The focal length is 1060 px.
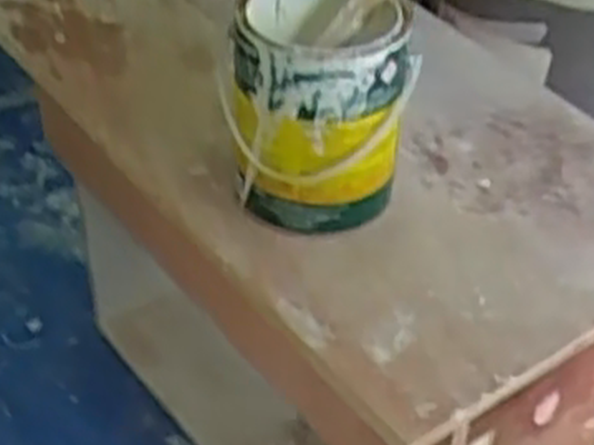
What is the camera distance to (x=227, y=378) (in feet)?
5.795

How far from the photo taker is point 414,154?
1.159 meters

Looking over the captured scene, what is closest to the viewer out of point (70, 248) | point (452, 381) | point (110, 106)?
point (452, 381)

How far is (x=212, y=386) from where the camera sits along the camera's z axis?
5.804 feet

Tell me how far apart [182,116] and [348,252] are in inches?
11.18

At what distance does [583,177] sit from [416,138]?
18.8 centimetres

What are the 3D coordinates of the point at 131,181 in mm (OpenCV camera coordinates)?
(-182, -46, 1165)

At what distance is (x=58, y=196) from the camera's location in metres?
2.058

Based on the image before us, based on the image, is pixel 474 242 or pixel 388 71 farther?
pixel 474 242

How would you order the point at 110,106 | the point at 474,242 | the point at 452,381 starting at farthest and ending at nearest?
the point at 110,106 > the point at 474,242 > the point at 452,381

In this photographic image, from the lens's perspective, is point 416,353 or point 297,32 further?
point 297,32

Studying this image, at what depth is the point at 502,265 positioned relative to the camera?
1018 millimetres

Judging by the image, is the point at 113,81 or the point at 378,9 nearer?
the point at 378,9

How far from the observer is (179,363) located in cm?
174.7

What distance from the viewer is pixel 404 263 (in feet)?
3.337

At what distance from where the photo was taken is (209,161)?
1101 mm

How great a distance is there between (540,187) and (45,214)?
1.192m

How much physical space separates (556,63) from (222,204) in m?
0.516

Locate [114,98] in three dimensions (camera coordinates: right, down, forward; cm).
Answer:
(-20.4, -13.9, 118.6)

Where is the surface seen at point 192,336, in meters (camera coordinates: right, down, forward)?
(-0.171, 0.187, 1.729)

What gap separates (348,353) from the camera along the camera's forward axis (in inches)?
37.00

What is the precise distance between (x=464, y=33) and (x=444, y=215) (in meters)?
0.376

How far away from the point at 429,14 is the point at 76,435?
32.96 inches
